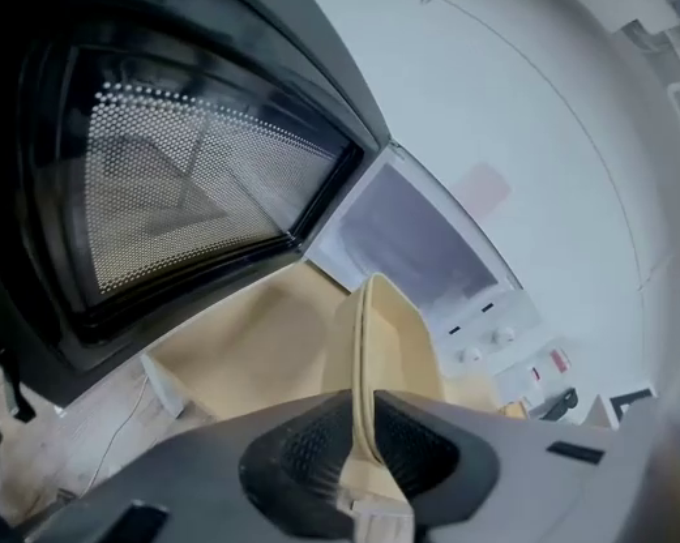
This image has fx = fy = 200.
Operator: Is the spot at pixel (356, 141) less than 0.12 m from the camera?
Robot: no
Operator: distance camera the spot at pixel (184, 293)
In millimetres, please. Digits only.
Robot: 149
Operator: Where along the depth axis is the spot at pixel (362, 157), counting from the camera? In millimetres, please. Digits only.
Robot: 228
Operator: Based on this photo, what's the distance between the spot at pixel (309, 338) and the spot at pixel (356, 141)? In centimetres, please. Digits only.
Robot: 25.1
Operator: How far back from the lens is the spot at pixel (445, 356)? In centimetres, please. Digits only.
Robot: 35.0
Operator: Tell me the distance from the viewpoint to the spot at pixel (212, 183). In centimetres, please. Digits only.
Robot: 11.6
